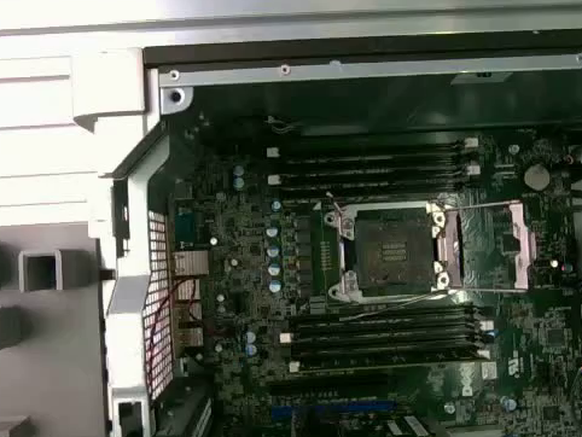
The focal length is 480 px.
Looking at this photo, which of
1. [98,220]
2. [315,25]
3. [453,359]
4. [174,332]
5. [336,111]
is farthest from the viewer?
[315,25]

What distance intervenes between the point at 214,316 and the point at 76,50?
241 mm

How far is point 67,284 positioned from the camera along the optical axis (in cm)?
33.9

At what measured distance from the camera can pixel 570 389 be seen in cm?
35.9

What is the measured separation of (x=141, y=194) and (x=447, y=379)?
26.6 centimetres

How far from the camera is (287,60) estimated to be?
218 mm

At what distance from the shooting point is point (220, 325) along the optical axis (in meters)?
0.35

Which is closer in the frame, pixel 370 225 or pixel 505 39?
pixel 505 39

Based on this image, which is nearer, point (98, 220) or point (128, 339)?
point (128, 339)

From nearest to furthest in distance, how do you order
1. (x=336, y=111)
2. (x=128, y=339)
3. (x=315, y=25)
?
(x=128, y=339)
(x=336, y=111)
(x=315, y=25)

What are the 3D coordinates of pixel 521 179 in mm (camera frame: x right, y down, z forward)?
(178, -30, 370)

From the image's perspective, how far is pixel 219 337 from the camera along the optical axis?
35.4 cm

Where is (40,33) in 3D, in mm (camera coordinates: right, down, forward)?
(-202, -150, 389)

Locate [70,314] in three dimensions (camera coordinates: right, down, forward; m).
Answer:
(-0.173, 0.075, 0.370)

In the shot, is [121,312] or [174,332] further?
[174,332]

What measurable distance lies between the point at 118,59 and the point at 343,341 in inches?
9.64

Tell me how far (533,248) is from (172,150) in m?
0.23

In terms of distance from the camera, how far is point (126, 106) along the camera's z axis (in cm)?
21.4

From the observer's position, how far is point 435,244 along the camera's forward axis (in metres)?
0.36

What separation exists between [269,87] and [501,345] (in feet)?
0.88

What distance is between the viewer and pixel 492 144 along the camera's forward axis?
372 mm

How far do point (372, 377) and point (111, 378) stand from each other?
0.21 metres

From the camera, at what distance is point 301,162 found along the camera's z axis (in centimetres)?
36.4
